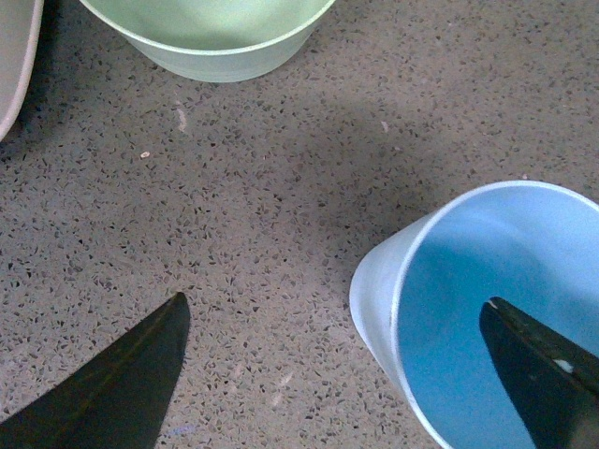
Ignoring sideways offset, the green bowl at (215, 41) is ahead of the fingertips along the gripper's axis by 12.8 cm.
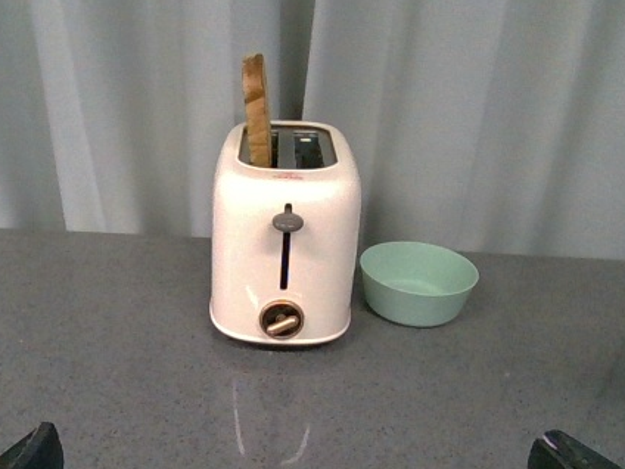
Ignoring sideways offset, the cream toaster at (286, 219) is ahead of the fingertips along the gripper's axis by 36.2 cm.
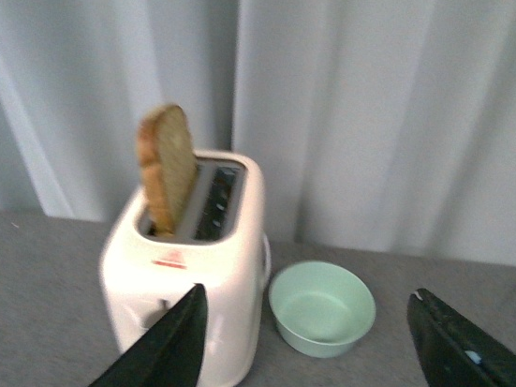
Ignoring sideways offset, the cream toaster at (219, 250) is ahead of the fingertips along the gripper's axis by 17.7 cm.
